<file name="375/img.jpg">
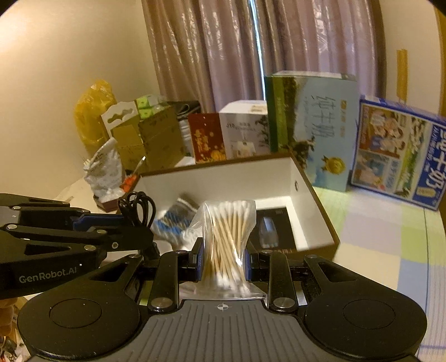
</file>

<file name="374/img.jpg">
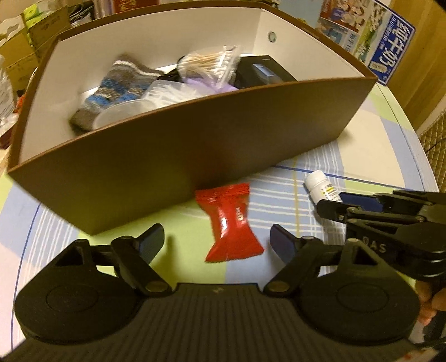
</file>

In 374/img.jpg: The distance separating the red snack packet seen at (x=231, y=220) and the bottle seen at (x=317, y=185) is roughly 10.2 centimetres.
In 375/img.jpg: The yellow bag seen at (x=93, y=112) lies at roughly 120.3 centimetres from the camera.
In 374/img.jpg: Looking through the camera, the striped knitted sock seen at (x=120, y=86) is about 24.1 centimetres away.
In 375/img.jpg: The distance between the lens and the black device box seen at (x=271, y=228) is 35.5 centimetres.
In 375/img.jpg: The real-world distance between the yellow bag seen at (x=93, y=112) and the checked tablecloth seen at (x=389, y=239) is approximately 169.1 centimetres.
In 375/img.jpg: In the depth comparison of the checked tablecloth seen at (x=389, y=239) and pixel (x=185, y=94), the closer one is the checked tablecloth seen at (x=389, y=239).
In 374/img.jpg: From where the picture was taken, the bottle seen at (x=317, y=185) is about 19.9 centimetres away.
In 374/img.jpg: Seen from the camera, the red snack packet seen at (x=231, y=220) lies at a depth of 16.6 centimetres.
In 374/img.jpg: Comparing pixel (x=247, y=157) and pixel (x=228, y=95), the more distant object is pixel (x=247, y=157).
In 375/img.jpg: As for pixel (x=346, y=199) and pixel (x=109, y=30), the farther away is pixel (x=109, y=30).
